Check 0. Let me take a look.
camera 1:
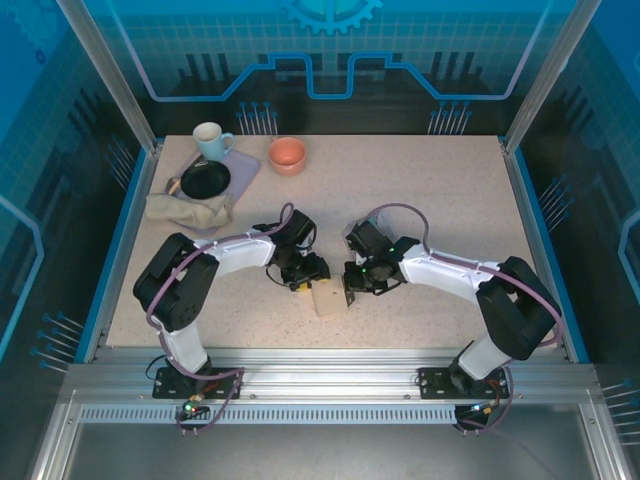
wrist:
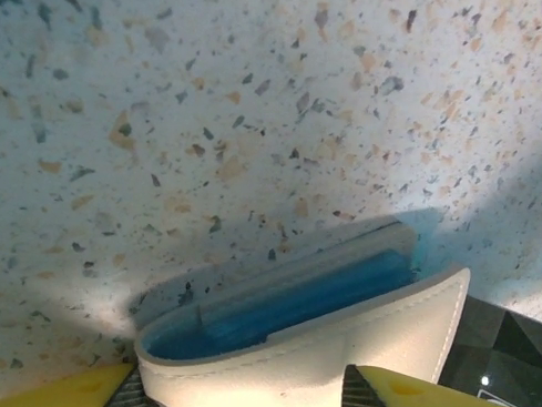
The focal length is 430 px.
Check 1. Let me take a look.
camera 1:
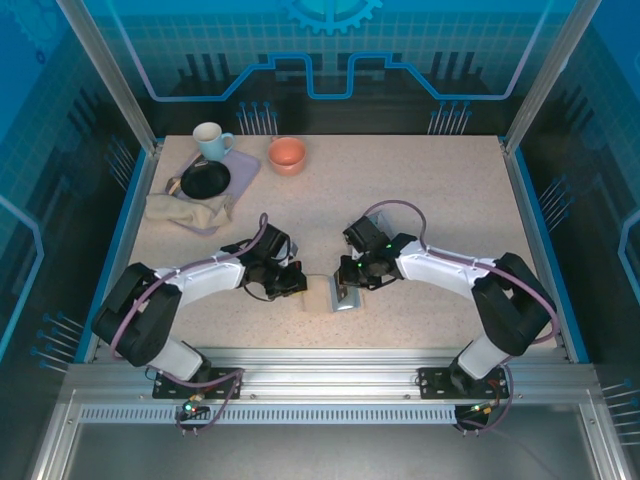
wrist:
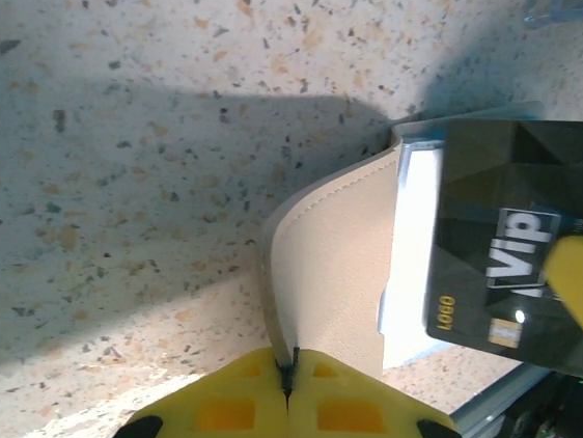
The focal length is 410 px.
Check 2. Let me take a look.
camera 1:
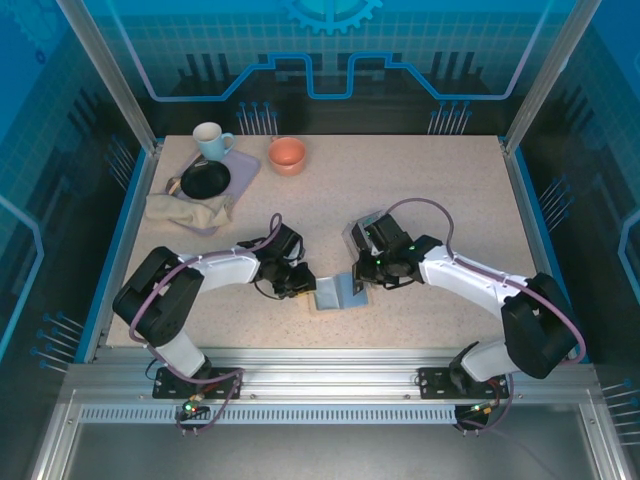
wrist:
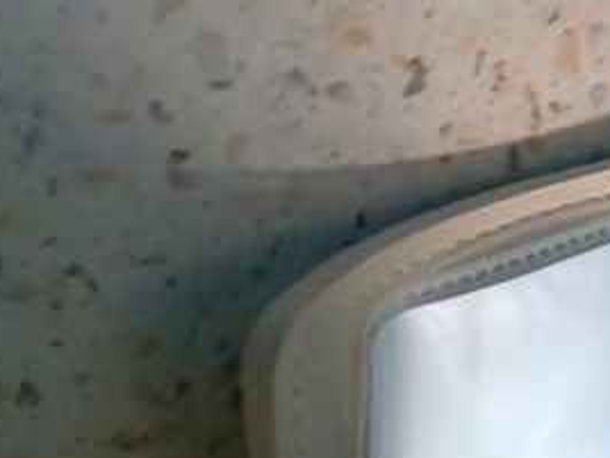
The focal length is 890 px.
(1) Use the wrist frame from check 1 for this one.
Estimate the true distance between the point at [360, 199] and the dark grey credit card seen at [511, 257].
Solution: The segment joining the point at [360, 199] and the dark grey credit card seen at [511, 257] has a length of 6.3 cm.
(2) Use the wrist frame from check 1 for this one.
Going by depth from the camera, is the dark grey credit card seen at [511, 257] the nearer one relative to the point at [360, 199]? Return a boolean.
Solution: false
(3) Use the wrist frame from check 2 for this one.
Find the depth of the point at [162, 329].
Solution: The photo places the point at [162, 329] at a depth of 7.9 cm.
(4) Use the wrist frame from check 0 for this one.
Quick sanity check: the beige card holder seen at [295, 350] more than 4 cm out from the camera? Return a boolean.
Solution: true
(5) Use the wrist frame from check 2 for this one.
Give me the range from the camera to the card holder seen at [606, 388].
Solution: The distance between the lens and the card holder seen at [606, 388] is 10.5 cm.
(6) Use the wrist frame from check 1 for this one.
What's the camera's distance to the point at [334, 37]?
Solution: The photo places the point at [334, 37] at a depth of 10.8 cm.
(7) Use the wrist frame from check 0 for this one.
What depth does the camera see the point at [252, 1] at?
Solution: The point at [252, 1] lies at roughly 6.7 cm from the camera.
